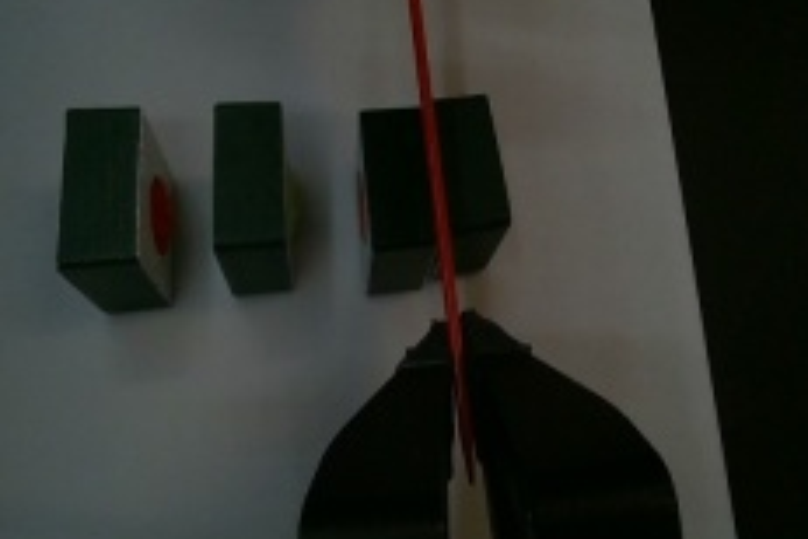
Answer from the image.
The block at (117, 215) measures 3.1 cm across.
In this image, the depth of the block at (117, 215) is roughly 13.9 cm.
